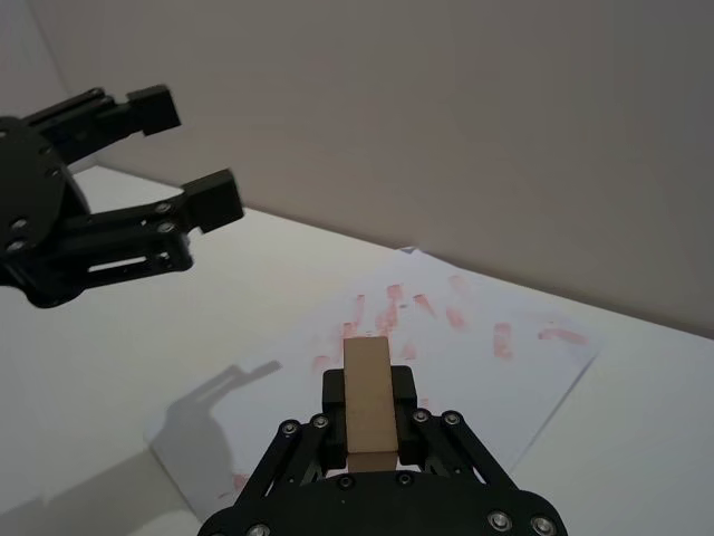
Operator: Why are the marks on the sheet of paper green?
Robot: The marks on the paper are not green; they are a pale red or pink.
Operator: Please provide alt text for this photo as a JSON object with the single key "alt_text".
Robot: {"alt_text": "A black gripper holds a tan block above a white sheet with reddish marks, while another black gripper is visible at the left."}
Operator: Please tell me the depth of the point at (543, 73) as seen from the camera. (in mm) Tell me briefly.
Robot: I'd estimate 305 mm.
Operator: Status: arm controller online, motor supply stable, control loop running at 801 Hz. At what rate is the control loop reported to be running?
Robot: 801 Hz
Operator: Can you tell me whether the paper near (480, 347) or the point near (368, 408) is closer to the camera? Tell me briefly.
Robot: Should be the point near (368, 408).
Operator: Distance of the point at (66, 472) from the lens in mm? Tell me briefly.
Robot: Roughly 295 mm from the viewpoint.
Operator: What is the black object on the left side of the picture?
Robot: A robotic gripper
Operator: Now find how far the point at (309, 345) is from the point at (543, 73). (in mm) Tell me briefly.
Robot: ~271 mm
